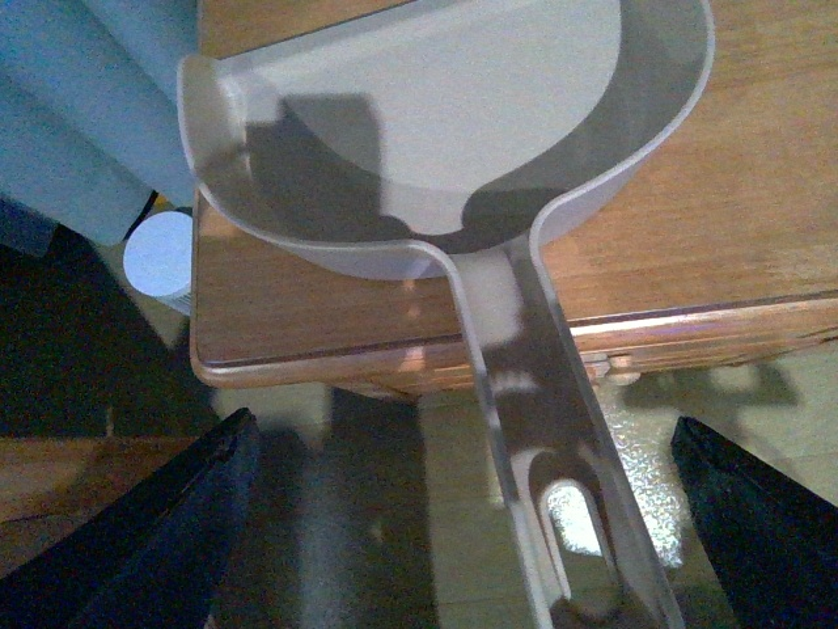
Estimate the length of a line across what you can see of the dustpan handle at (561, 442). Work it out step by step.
True size ≈ 2.9 cm
Endpoints: (495, 463), (608, 428)
Size in pixels = √((608 − 495)² + (463 − 428)²) = 118 px
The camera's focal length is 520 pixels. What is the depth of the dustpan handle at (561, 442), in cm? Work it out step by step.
Depth = focal length × true size ÷ size in pixels = 520 × 2.9 ÷ 118 = 12.8 cm
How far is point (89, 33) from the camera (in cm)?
46.3
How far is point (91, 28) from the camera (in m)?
0.462
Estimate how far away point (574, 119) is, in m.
0.239
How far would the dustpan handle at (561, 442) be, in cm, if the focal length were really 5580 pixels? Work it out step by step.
Depth = focal length × true size ÷ size in pixels = 5580 × 2.9 ÷ 118 = 137.1 cm
